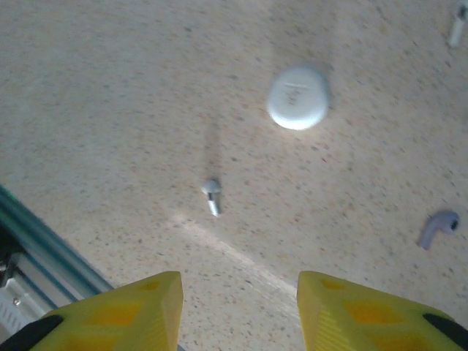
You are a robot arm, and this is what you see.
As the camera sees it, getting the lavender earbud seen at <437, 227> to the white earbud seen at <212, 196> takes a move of 6.4 inches to the left, 0.7 inches up and 2.2 inches forward.
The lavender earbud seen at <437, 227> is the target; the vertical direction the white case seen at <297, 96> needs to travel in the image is down.
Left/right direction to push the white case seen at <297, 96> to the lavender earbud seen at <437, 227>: right.
